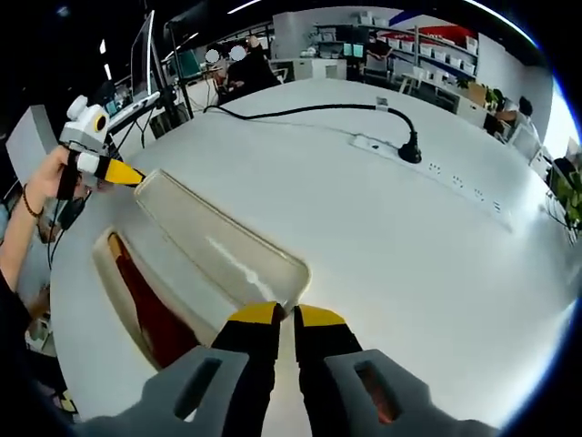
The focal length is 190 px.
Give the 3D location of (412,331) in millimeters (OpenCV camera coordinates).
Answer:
(88, 81, 97)

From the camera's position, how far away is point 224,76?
1.665 m

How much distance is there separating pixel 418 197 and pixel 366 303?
0.138 m

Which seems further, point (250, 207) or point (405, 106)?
point (405, 106)

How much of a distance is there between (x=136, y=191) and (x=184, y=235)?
5.37 inches

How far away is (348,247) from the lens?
0.490ft

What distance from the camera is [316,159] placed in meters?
0.233

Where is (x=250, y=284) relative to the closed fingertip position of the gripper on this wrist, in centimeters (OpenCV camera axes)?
(-3.9, -0.6, 0.7)

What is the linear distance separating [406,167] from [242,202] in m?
0.211

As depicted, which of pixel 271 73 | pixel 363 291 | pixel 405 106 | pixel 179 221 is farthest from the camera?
pixel 271 73

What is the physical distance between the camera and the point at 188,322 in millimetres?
114

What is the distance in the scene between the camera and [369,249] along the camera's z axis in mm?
145

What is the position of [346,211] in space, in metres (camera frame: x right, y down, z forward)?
(0.054, -0.006, 0.174)

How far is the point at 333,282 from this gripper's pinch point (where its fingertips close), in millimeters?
23

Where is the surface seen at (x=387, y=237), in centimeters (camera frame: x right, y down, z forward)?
(8.7, 1.7, 15.1)

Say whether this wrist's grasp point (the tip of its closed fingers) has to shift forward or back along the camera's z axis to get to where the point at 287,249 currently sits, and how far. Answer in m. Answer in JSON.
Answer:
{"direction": "forward", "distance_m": 0.023}

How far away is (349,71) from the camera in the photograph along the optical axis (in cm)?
274.4

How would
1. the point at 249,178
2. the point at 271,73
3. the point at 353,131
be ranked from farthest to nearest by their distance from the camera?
the point at 271,73 > the point at 353,131 > the point at 249,178

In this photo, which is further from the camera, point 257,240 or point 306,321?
point 257,240

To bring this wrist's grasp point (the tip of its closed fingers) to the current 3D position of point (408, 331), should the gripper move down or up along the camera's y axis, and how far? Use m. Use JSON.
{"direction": "down", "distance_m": 0.025}

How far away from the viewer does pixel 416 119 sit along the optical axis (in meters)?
0.340

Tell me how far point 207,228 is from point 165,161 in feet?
0.706

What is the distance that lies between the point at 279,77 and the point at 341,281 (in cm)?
211.8

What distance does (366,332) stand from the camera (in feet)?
0.341

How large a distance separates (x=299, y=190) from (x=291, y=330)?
134 millimetres

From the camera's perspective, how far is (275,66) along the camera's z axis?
8.280ft

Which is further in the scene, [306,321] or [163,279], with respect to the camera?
[163,279]
